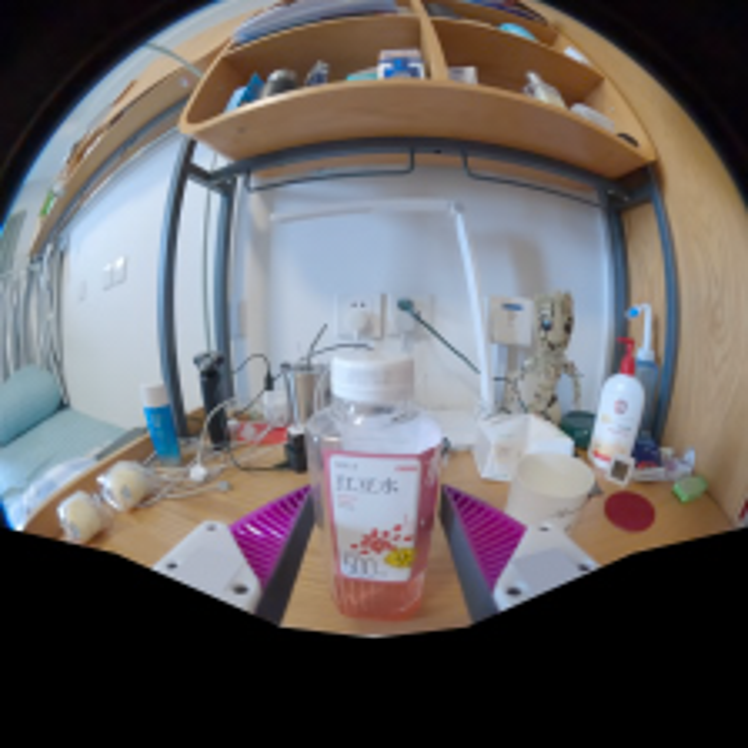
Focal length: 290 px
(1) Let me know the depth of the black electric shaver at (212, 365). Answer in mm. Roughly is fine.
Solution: 387 mm
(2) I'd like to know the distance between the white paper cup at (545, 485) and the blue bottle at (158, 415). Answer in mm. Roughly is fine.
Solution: 469 mm
